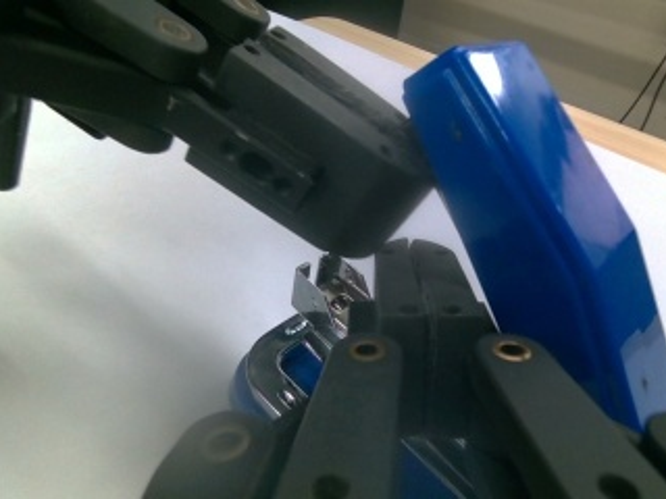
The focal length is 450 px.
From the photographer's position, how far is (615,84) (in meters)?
1.12

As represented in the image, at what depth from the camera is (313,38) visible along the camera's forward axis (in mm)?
377

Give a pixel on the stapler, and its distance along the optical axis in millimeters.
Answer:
[288,369], 131 millimeters

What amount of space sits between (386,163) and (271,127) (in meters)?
0.02

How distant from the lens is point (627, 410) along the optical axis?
0.07m

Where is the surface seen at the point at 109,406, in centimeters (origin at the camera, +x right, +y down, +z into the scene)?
(-6.6, 4.6, 13.8)

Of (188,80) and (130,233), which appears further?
(130,233)

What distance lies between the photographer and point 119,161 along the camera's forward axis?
0.23 metres

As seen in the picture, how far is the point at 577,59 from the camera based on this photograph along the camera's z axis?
44.71 inches

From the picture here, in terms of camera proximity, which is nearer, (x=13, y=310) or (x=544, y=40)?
(x=13, y=310)

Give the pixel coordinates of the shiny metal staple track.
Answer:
(319,283)

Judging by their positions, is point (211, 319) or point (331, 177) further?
point (211, 319)

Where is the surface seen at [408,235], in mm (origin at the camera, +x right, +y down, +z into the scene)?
(34, -6, 200)

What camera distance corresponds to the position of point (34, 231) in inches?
7.55

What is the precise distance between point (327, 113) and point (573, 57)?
4.357 feet

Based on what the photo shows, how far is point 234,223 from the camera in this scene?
201 millimetres

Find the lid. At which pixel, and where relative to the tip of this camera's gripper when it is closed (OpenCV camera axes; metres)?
(542, 250), offset (0.014, -0.008, -0.044)

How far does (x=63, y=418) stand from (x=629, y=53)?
1357 millimetres

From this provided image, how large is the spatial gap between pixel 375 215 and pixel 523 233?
0.03 metres

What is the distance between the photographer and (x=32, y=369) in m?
0.15
